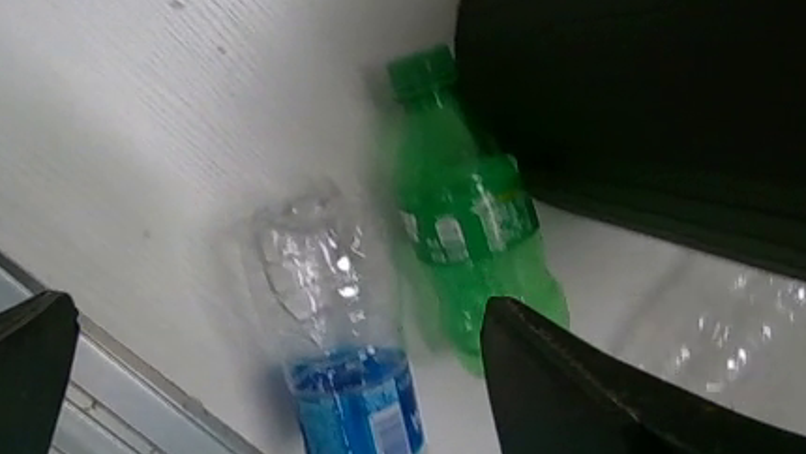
Input: Quick sanity check: is the blue-label bottle at <353, 419> closer than 0.3m to the end effector tips?
Output: yes
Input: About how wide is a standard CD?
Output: A standard CD is about 12 centimeters wide.
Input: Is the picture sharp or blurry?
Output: Somewhat blurry
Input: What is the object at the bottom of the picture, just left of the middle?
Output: It is a clear bottle with a blue label.
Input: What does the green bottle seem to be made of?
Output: It seems to be made of plastic.
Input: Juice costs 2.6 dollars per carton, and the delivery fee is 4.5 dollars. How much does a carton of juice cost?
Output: A carton of juice costs 2.6 dollars.
Input: Gripper needs to go left or right to reach the point at <728, 15>?
Output: right
